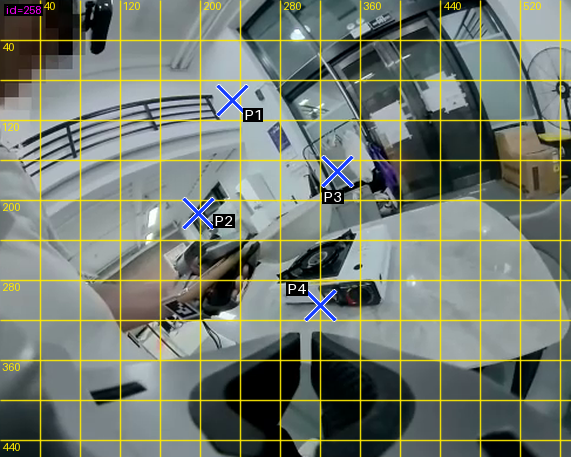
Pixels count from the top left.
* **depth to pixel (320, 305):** 1.4 ft.
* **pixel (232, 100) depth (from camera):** 10.1 ft.
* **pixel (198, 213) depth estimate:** 18.9 ft.
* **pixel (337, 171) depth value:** 9.5 ft.
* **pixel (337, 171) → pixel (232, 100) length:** 8.0 ft.
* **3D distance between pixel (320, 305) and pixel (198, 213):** 20.2 ft.
